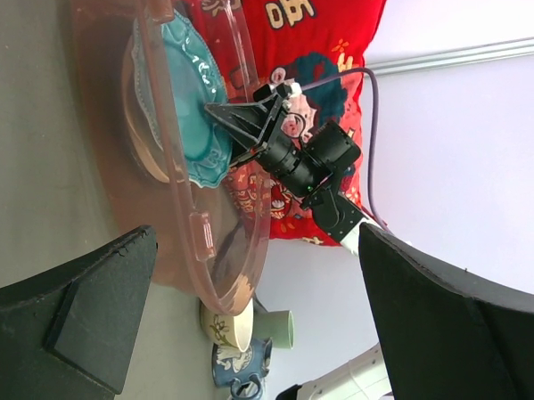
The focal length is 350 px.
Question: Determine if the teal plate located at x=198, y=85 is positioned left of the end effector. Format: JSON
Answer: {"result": true}

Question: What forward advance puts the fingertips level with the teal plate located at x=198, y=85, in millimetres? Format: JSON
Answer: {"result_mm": 291}

